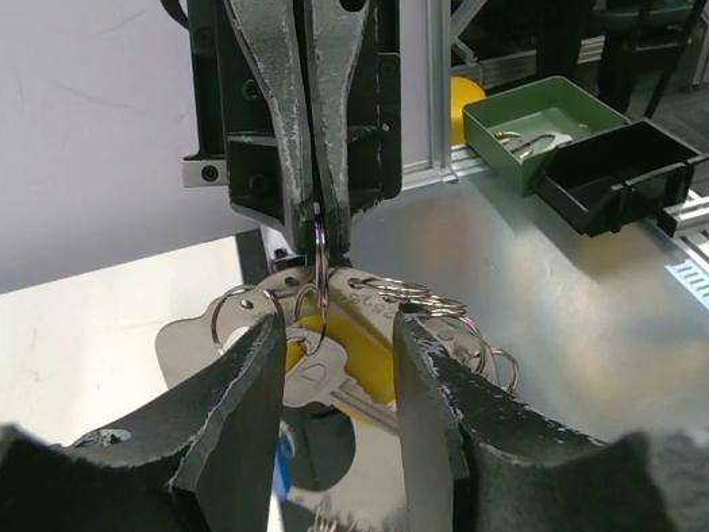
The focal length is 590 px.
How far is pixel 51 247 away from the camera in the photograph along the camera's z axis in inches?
33.30

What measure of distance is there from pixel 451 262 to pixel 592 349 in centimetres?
20.2

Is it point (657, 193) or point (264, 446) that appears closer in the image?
point (264, 446)

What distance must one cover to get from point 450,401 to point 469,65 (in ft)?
8.10

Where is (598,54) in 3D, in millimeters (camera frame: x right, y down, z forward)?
(1019, -882, 2428)

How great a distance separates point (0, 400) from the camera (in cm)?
66.5

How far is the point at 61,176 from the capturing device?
785 mm

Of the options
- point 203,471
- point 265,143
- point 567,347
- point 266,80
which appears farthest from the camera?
point 567,347

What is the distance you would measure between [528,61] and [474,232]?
75.12 inches

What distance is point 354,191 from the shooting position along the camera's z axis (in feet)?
0.66

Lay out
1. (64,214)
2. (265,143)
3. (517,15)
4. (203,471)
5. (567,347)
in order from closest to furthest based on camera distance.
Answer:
(203,471) → (265,143) → (567,347) → (64,214) → (517,15)

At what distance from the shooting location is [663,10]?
171.3 centimetres

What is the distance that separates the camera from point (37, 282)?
0.87 m

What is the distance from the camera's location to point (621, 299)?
26.75 inches

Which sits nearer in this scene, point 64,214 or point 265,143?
point 265,143

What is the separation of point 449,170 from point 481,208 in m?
0.10

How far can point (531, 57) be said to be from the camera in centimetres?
242.4

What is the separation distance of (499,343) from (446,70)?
396mm

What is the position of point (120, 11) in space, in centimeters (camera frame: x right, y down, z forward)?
(-27.7, -30.2, 68.3)

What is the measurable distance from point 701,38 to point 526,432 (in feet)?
9.93

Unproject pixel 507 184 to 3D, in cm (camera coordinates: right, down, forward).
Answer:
(22.3, -12.0, 85.8)

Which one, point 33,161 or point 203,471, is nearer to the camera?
point 203,471

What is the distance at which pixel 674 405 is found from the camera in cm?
57.2
